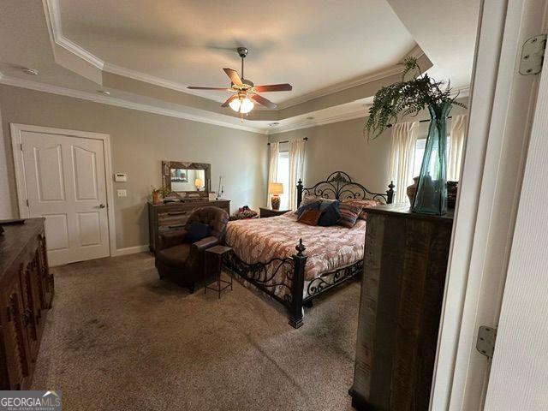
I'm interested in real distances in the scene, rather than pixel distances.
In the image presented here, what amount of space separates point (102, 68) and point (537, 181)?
439 cm

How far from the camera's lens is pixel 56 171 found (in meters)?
3.49

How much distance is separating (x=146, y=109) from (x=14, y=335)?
12.6 feet

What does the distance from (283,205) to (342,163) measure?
1.80 meters

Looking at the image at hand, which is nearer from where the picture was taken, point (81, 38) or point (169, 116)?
point (81, 38)

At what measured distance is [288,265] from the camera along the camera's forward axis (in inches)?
95.9

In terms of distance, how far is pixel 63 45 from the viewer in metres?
2.61

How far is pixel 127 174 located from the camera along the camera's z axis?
13.3 ft

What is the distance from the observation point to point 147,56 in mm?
2906

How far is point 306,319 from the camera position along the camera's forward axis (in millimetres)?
2379

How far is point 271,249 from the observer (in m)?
2.64

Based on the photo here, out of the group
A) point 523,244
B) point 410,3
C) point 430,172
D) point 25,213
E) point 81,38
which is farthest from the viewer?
point 25,213

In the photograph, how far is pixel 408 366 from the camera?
1.20 m

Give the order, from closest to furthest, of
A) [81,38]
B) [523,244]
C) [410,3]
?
[523,244] → [410,3] → [81,38]

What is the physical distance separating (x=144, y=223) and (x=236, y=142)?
2.63 meters

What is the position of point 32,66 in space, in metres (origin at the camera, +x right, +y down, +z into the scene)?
(-2.74, -1.58, 2.62)

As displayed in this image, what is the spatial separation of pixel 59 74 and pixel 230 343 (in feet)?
12.1

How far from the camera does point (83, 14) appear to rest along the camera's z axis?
2.17 meters

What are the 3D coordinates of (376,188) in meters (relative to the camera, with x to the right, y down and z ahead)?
(1.79, -0.29, 4.02)

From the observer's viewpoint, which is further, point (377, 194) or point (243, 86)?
point (377, 194)

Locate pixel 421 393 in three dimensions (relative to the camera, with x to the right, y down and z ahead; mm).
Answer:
(737, 938, 1147)

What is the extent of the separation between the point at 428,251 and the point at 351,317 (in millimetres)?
1642
